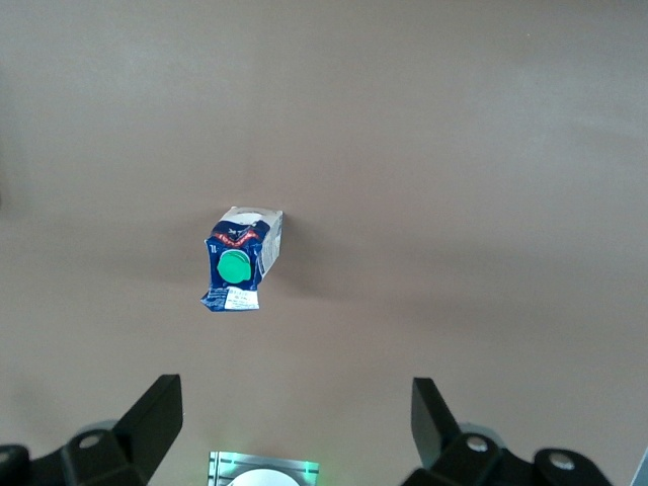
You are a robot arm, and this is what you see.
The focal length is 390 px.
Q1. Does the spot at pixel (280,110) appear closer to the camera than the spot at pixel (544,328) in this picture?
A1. Yes

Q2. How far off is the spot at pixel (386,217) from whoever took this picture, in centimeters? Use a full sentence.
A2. The spot at pixel (386,217) sits 57.6 centimetres from the camera.

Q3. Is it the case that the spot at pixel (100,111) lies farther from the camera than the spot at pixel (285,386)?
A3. No

